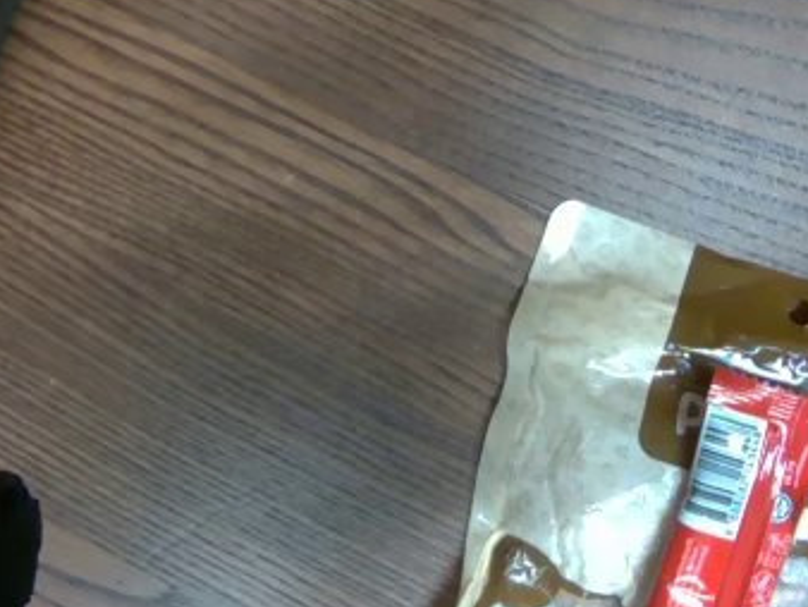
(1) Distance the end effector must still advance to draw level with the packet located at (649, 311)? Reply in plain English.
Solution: For the fingertips to be even with the packet located at (649, 311), the arm must advance 0.133 m.
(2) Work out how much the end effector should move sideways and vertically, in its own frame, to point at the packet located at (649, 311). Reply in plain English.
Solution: The in-plane displacement from the gripper axis to the packet located at (649, 311) amounts to 0.066 m to the right and 0.051 m down.
